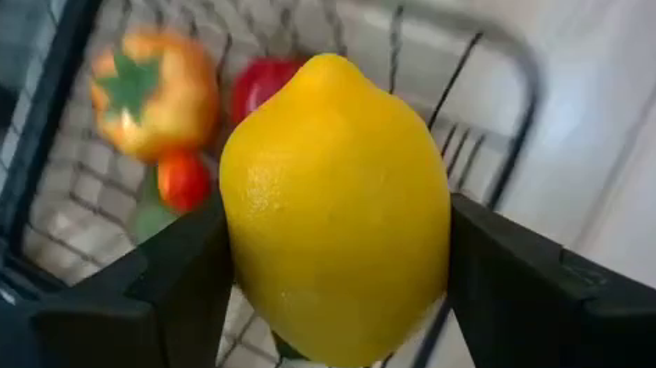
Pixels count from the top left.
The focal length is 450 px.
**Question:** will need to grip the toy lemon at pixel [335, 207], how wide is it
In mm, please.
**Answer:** 56mm.

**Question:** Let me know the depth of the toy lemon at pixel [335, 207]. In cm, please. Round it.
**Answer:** 8cm.

